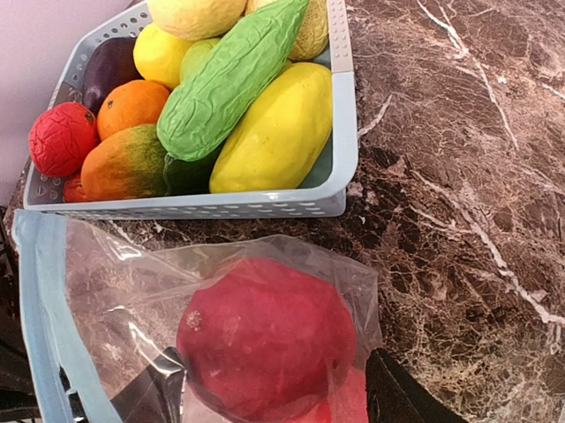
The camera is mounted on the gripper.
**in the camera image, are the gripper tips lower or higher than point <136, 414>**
The gripper tips are higher in the camera image.

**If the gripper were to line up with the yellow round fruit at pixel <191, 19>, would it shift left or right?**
My answer: left.

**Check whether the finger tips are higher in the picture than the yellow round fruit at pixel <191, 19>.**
No.

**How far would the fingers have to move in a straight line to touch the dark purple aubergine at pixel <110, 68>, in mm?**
It's 291 millimetres.

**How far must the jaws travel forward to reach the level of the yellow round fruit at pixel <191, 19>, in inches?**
Roughly 5.9 inches.

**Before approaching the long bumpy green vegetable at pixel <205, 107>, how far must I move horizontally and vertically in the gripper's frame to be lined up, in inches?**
It's 1.5 inches to the left and 2.8 inches up in the gripper's frame.

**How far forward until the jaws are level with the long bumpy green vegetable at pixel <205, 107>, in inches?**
Roughly 3.9 inches ahead of the tips.

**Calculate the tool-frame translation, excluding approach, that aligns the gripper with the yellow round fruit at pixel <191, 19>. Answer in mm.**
The sideways and vertical offset from the gripper's axis to the yellow round fruit at pixel <191, 19> is 57 millimetres to the left and 131 millimetres up.

